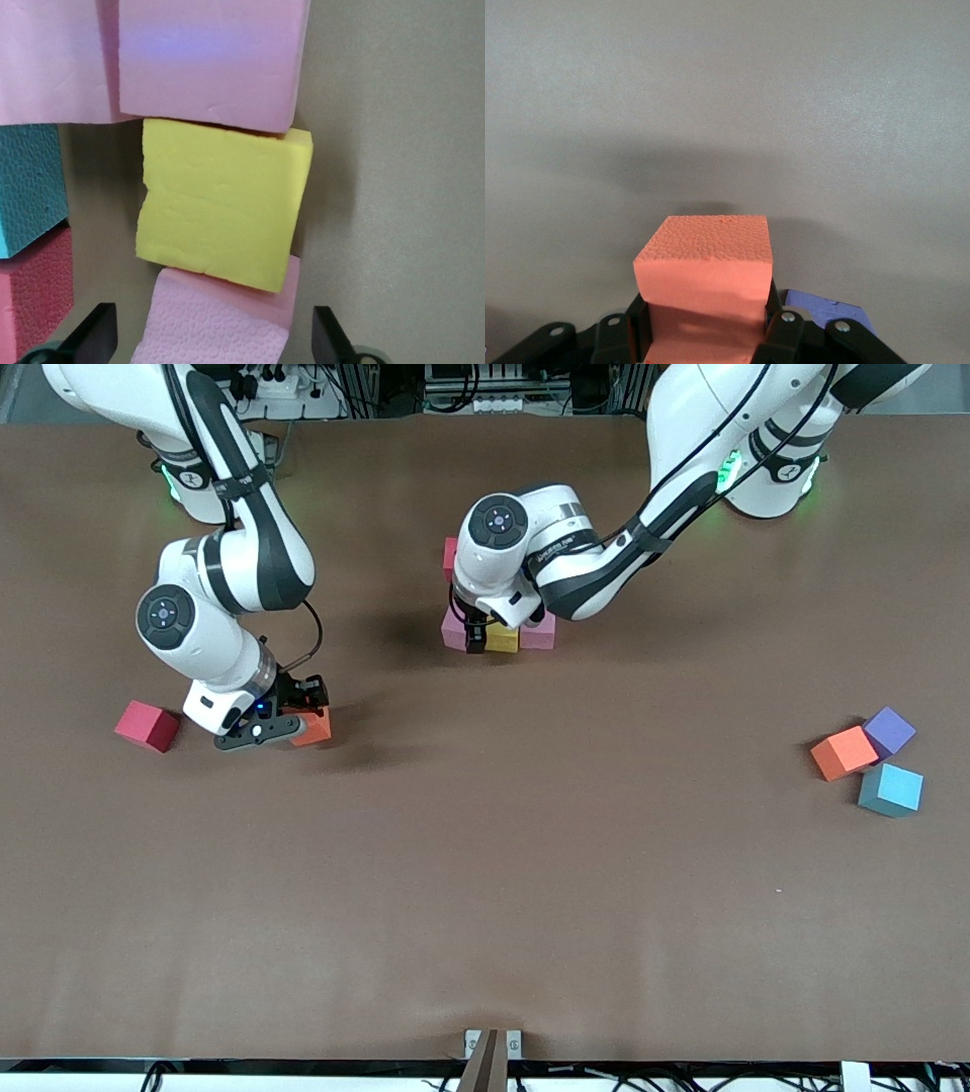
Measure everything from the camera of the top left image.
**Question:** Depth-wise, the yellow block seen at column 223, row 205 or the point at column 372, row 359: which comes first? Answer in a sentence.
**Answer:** Measured from the camera, the closer of the yellow block seen at column 223, row 205 and the point at column 372, row 359 is the point at column 372, row 359.

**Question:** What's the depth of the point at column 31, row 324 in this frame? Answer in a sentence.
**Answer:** In this image, the depth of the point at column 31, row 324 is roughly 17.2 cm.

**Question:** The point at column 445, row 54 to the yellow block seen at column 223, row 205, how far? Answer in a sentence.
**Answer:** The estimated distance from the yellow block seen at column 223, row 205 to the point at column 445, row 54 is 12.0 cm.

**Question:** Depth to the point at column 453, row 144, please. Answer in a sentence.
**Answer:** From the viewpoint of this photo, the point at column 453, row 144 is 15.9 cm away.

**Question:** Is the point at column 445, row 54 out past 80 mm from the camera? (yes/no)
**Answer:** Yes.

